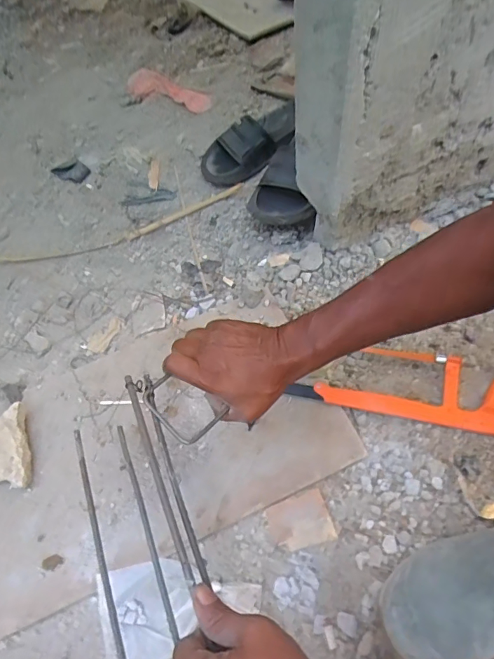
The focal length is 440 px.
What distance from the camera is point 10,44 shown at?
3.885 ft

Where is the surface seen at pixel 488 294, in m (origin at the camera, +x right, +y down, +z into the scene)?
(0.197, -0.029, 0.363)

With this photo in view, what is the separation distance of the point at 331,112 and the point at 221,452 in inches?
17.57

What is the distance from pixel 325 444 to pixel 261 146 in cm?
57.3

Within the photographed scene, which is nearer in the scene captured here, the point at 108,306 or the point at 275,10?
the point at 108,306

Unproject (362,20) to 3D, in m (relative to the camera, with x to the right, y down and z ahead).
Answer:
(0.109, -0.291, 0.418)

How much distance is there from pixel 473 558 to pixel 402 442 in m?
0.15

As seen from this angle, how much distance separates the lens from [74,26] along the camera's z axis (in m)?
1.22

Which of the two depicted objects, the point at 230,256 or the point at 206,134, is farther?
the point at 206,134

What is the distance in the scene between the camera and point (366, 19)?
41.8 cm

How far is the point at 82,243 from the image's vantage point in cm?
83.2

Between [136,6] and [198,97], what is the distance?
19.72 inches

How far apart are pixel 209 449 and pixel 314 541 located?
177mm

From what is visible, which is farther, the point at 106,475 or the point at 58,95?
the point at 58,95

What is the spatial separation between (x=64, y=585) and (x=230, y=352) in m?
0.37

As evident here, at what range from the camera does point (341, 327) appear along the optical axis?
413 mm

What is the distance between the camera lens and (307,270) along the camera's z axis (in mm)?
745

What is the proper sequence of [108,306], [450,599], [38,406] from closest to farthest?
1. [450,599]
2. [38,406]
3. [108,306]

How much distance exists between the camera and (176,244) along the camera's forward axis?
823 mm

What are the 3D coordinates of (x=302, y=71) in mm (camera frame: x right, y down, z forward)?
(67, -311, 534)

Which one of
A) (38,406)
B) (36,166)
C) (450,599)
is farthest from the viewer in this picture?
(36,166)

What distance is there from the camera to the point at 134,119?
39.09 inches

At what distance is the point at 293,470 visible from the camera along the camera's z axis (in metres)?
0.58
